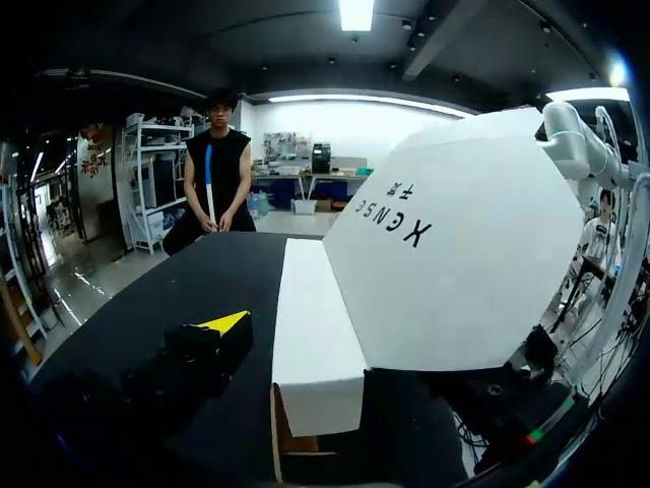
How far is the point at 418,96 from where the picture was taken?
11.637ft

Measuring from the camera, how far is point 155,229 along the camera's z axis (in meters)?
2.254

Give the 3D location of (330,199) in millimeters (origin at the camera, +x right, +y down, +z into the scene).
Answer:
(76, -782, 4282)

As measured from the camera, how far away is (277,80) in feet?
12.187

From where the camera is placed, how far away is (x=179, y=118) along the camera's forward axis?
2511 mm

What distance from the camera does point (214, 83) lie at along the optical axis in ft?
10.978

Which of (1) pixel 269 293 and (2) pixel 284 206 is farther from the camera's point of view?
(2) pixel 284 206

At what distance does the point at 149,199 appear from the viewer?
85.01 inches

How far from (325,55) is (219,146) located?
3748mm

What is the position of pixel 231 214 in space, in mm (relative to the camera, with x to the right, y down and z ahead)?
(-568, -146, 1181)

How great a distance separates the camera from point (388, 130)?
14.150ft

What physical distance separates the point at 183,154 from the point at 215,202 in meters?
2.861

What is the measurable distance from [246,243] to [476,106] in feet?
18.326

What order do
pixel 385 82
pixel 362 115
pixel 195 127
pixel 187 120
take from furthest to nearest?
1. pixel 362 115
2. pixel 385 82
3. pixel 195 127
4. pixel 187 120

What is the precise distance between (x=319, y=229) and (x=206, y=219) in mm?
2307

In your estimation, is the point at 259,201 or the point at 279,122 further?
the point at 279,122

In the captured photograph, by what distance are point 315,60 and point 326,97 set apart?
0.952 meters

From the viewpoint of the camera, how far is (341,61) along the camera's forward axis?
10.982 feet

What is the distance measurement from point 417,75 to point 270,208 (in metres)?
4.486

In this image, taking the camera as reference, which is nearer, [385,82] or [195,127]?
[195,127]

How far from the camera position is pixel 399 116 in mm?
4179

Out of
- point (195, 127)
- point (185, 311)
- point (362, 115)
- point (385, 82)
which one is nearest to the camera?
point (185, 311)

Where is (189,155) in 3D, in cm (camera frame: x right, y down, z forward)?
(-89.2, -54.2, 111.1)
